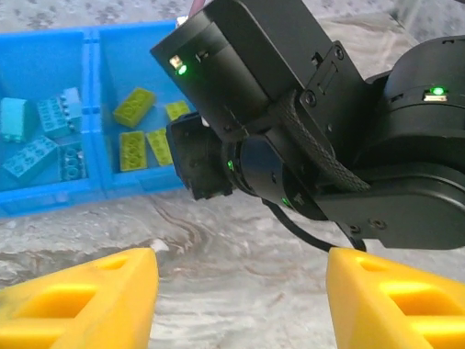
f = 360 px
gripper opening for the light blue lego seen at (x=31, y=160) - 3.9 cm
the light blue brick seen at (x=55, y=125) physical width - 3.2 cm
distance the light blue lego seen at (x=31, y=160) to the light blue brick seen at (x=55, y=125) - 6.4 cm
